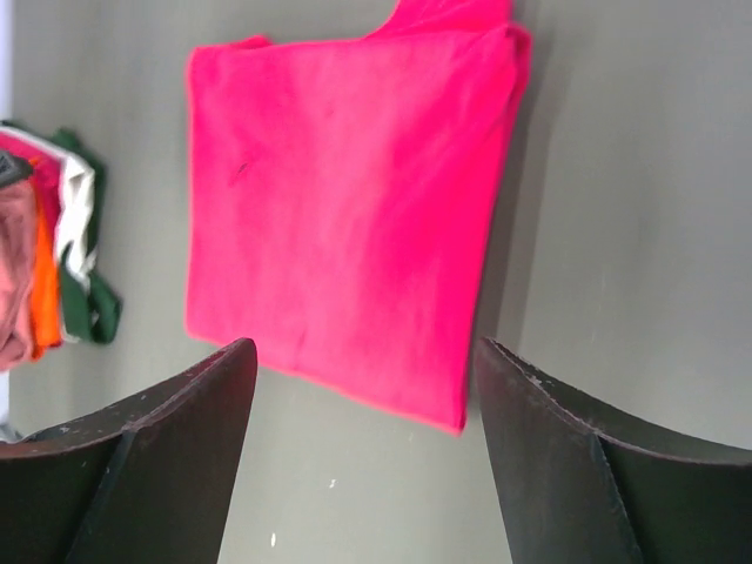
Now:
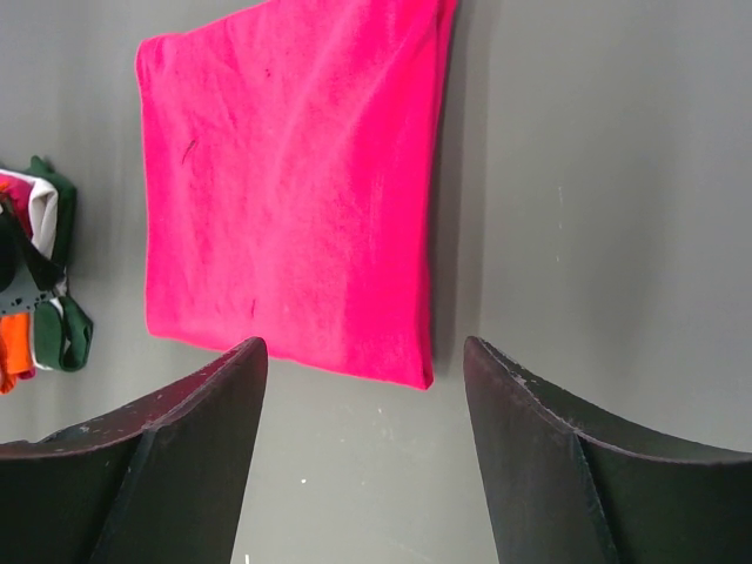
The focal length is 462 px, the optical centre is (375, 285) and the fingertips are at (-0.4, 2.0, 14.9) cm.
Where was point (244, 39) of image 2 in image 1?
[308, 73]
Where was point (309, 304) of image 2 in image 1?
[360, 347]
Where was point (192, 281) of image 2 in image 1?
[237, 297]
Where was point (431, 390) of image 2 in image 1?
[462, 428]
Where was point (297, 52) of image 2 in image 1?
[364, 100]
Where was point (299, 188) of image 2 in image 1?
[356, 234]
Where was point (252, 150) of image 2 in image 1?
[308, 184]
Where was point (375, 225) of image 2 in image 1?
[430, 287]
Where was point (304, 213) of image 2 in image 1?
[360, 259]
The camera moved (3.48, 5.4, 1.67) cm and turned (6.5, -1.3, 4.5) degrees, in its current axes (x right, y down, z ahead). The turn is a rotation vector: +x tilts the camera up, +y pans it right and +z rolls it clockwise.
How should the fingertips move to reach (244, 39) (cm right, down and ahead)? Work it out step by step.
In image 1: (308, 73)
Lens distortion: small
With the camera's turn undone = (308, 73) rotated by (-6.5, 1.3, -4.5) degrees = (308, 139)
Disparity in y = 139 - 39 = 100 px
Pixels from centre = 139 - 285 = -146 px
Depth = (focal length * move down - pixels from centre * move ahead) / disparity = (462 * 5.4 - (-146) * 1.67) / 100 = (2494.8 - (-243.82)) / 100 = 2738.62 / 100 = 27.4 cm
Right of the camera ≈ -7.8 cm
Down from the camera ≈ -14.9 cm
Offset = (right, down, depth) - fingertips = (-7.8, -14.9, 27.4) - (-0.4, 2.0, 14.9) = (-7.4, -16.9, 12.5) cm
Would the fingertips close on that exact spot? no
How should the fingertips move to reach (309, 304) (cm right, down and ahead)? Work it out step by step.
In image 1: (360, 347)
Lens distortion: small
With the camera's turn undone = (360, 347) rotated by (-6.5, 1.3, -4.5) degrees = (377, 402)
Disparity in y = 402 - 304 = 98 px
Pixels from centre = 402 - 285 = 117 px
Depth = (focal length * move down - pixels from centre * move ahead) / disparity = (462 * 5.4 - 117 * 1.67) / 98 = (2494.8 - 195.39) / 98 = 2299.41 / 98 = 23.5 cm
Right of the camera = (x - centre x) * depth / focal length = (309 - 375) * 23.5 / 462 = -3.4 cm
Down from the camera = (y - centre y) * depth / focal length = (304 - 285) * 23.5 / 462 = 1.0 cm
Offset = (right, down, depth) - fingertips = (-3.4, 1.0, 23.5) - (-0.4, 2.0, 14.9) = (-3.0, -1.0, 8.6) cm
Would the fingertips close on that exact spot? no
